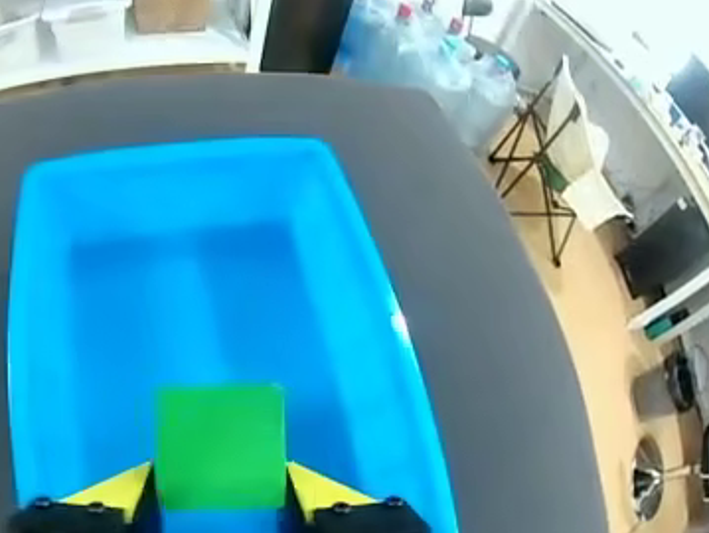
The depth at the green cube at pixel column 218, row 447 is 10 cm.
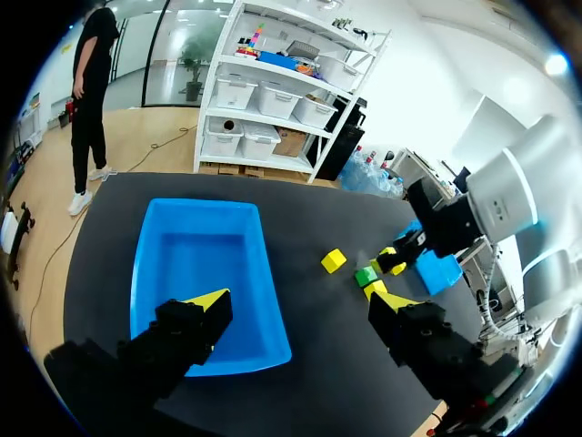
The depth at the green cube at pixel column 365, row 277 is 35 cm.
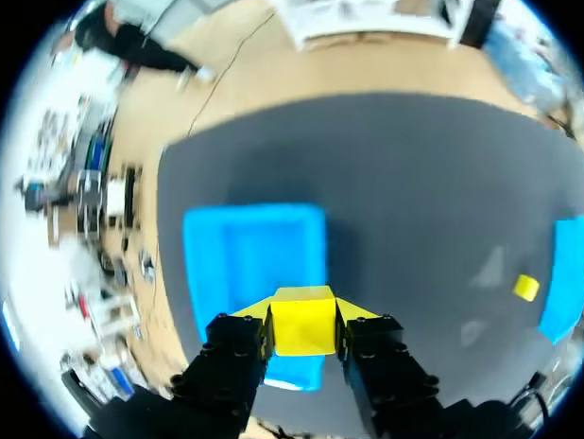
The depth at the point at column 409, row 316 is 21 cm.
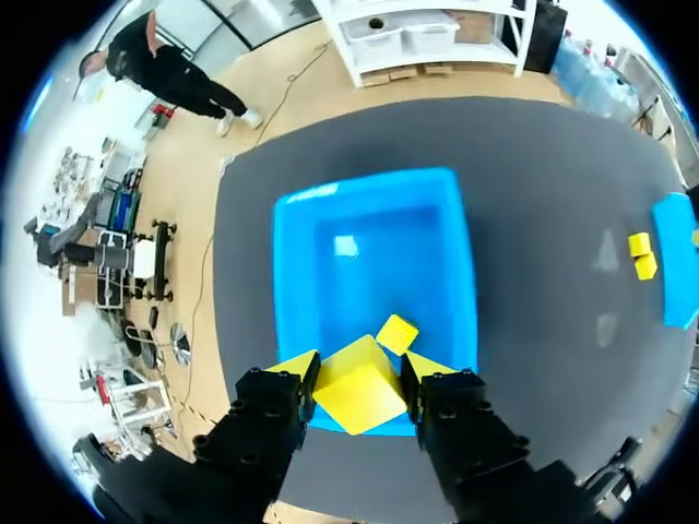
The depth at the point at column 309, row 289 is 25 cm.
